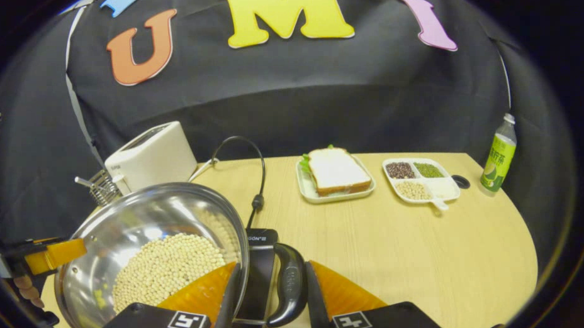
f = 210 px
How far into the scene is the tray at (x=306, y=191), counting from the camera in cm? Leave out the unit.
39.3
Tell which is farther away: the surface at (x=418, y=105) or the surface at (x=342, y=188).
surface at (x=418, y=105)
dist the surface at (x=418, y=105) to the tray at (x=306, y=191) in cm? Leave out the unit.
52.2
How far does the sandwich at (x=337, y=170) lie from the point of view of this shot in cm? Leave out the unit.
40.3
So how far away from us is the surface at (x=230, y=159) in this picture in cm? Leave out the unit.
65.8
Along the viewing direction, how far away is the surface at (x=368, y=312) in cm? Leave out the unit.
6.2
